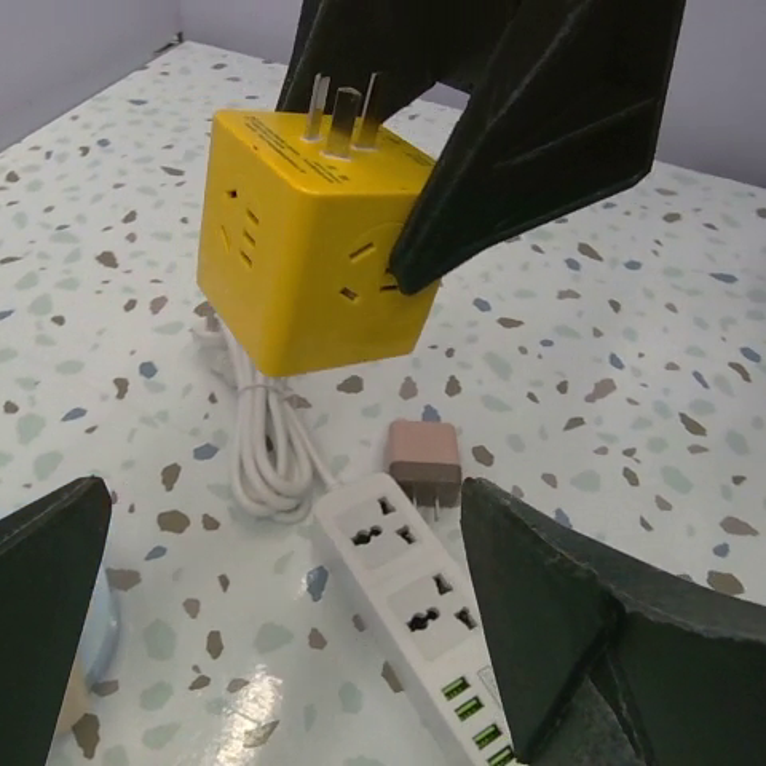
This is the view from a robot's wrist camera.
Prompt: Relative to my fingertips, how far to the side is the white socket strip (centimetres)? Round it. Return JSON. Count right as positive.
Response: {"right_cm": 5}

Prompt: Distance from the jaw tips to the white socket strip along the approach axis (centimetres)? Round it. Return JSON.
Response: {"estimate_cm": 5}

